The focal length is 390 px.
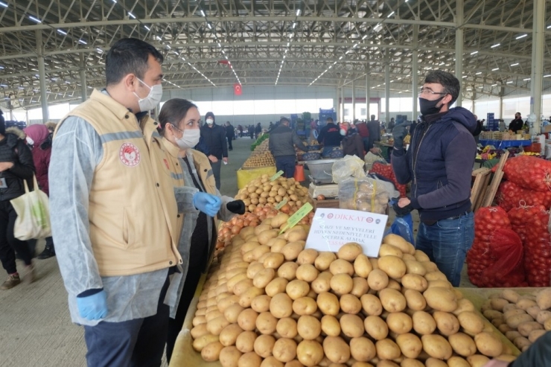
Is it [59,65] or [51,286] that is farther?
[59,65]

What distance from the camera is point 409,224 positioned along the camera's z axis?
8.01 ft

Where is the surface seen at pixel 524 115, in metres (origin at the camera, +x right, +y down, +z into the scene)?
(24.24, -6.59, 37.47)

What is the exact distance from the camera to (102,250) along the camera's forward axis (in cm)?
152

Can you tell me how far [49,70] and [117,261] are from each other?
2524 centimetres

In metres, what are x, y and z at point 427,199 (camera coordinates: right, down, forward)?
(0.87, 0.09, 2.21)

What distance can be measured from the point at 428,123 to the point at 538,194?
223 centimetres

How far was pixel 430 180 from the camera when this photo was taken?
7.45 ft

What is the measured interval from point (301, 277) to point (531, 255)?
9.16 ft

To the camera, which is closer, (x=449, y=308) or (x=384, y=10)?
(x=449, y=308)

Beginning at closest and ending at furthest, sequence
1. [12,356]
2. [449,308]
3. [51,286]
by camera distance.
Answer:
1. [449,308]
2. [12,356]
3. [51,286]

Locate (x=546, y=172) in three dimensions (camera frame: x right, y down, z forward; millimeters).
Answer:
(2623, -108, 3721)

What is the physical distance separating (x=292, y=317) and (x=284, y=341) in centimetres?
11

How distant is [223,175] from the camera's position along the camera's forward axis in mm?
12250

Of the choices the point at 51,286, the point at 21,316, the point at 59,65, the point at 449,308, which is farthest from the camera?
the point at 59,65

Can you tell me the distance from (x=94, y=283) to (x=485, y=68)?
3272cm

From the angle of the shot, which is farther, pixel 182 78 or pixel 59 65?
pixel 182 78

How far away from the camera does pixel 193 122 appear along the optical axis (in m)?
2.44

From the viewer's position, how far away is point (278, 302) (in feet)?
5.21

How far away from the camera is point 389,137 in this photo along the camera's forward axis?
16297 mm

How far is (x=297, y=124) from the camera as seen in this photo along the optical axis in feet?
54.5

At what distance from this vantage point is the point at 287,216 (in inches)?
94.3

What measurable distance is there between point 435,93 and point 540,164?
7.63 ft
